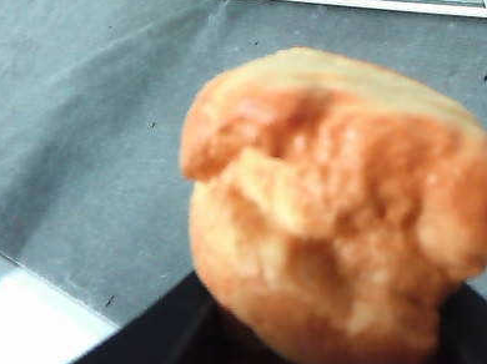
Could you tell me the width of the bread? Use cm.
Answer:
4.8 cm
Which object has the greater depth, the bread or the tabletop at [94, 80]?
Answer:
the tabletop
Based on this photo, what's the distance between the bread at [344, 210] and the tabletop? Use cm.
Answer:
57.7 cm
